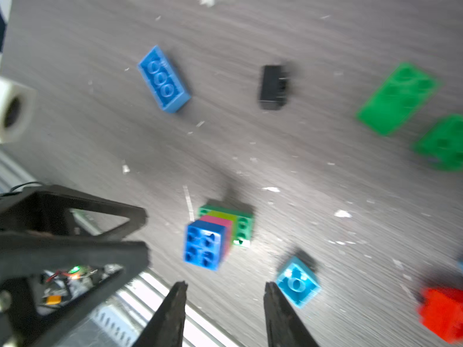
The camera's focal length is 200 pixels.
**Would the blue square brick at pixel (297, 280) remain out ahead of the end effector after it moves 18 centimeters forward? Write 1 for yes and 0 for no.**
0

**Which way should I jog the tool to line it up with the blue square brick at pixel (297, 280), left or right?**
right

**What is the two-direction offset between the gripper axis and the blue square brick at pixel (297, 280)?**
6.9 centimeters right / 9.2 centimeters down

